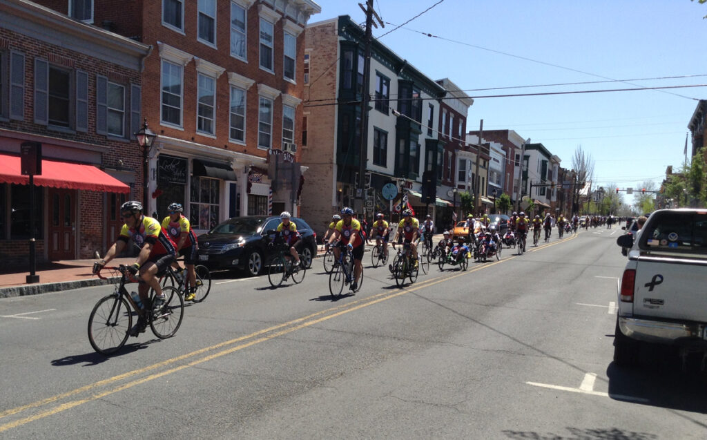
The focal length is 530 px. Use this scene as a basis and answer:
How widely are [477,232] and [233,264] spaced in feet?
30.3

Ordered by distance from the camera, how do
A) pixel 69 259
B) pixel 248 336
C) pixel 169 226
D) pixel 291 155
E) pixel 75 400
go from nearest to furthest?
pixel 75 400
pixel 248 336
pixel 169 226
pixel 69 259
pixel 291 155

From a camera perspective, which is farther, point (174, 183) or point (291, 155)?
point (291, 155)

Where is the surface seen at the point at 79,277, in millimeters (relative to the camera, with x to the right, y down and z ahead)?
(-6616, 1385, 12828)

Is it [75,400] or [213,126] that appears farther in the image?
[213,126]

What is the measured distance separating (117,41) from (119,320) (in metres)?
13.6

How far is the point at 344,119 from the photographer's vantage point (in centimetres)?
3106

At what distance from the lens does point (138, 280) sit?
653 centimetres

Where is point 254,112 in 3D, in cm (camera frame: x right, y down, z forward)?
(-452, -488, 2419)

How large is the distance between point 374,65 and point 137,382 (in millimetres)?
30292

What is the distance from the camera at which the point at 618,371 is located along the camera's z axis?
6137 mm

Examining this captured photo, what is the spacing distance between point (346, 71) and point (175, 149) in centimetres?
1393

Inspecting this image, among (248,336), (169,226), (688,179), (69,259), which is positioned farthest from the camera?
(688,179)

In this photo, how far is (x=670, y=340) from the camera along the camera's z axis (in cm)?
524

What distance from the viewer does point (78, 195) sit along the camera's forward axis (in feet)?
53.6

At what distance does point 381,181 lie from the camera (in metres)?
35.3

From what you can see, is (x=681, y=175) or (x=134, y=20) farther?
(x=681, y=175)

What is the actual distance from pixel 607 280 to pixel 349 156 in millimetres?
18190

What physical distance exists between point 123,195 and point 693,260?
665 inches

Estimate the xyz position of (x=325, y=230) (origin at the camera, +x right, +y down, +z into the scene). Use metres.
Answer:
(-1.60, 0.59, 30.45)

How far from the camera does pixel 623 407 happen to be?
4.96m

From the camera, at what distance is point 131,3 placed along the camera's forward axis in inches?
727

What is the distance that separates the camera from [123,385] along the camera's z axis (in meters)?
5.14
